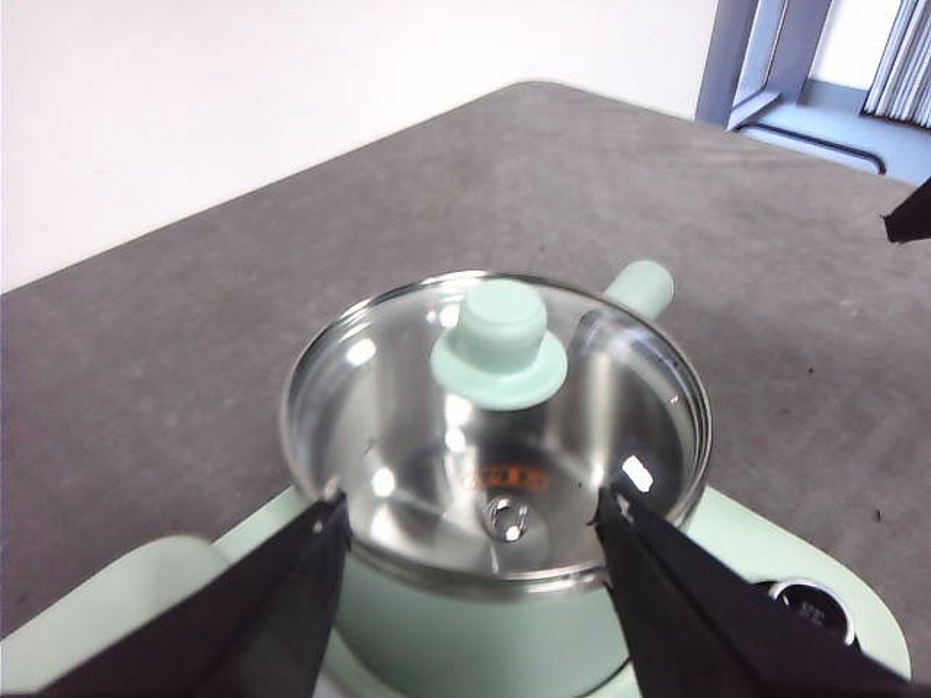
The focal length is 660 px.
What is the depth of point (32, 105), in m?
0.50
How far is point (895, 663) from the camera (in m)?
0.26
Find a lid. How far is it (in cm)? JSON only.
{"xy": [434, 435], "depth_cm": 28.3}
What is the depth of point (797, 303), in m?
0.54
